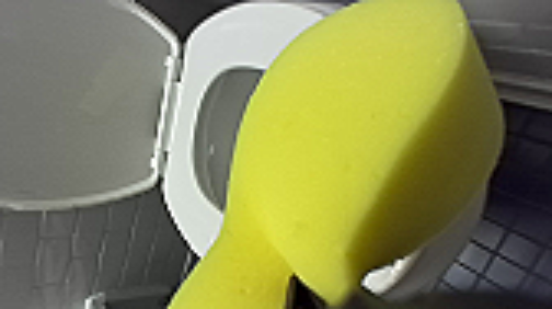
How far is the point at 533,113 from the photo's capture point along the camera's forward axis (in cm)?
46.2

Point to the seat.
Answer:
[248, 41]

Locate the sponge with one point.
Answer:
(363, 156)

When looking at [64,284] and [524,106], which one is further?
[64,284]

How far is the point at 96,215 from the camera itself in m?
0.805

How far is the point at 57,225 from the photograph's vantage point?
2.457ft

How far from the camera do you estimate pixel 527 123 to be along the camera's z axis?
0.468 m

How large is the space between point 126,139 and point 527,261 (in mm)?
727

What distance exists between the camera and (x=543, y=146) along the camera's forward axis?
454 mm

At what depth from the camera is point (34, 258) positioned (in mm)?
743

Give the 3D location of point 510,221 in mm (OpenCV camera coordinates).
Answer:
(412, 110, 483)

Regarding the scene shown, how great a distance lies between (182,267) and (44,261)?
446 millimetres

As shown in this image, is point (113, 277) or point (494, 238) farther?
point (113, 277)

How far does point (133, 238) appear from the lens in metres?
0.905

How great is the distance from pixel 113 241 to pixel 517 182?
39.16 inches

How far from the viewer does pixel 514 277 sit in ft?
1.591

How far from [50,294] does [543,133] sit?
119.5cm

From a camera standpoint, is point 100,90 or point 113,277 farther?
point 113,277

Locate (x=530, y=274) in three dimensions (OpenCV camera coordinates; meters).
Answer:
(0.436, 0.195, 0.472)
